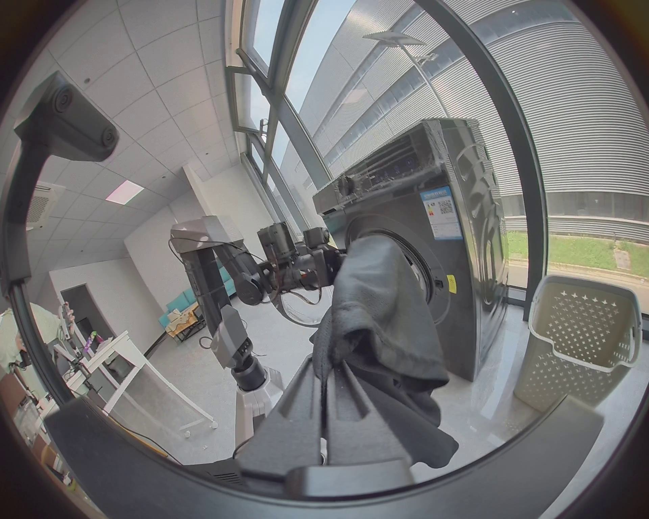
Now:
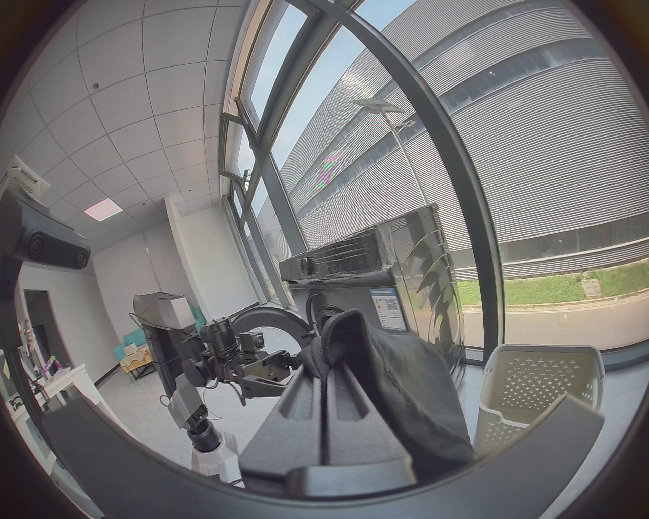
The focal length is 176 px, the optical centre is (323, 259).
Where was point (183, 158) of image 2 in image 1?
[194, 123]
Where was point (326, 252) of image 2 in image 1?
[367, 163]
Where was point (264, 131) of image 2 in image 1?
[275, 75]
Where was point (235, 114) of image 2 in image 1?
[240, 65]
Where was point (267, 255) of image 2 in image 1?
[296, 207]
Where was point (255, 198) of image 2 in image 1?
[275, 149]
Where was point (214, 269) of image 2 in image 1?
[244, 227]
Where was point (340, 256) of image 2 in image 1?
[384, 162]
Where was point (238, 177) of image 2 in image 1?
[254, 130]
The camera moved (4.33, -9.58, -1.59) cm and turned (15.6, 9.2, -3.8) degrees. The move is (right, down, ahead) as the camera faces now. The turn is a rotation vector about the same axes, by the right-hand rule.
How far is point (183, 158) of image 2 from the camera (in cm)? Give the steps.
Match in image 1: (194, 123)
Lens distortion: too large to triangulate
Estimated depth ≈ 217.2 cm
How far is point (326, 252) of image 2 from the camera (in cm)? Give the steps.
Match in image 1: (367, 163)
Lens distortion: too large to triangulate
Estimated depth ≈ 47.2 cm
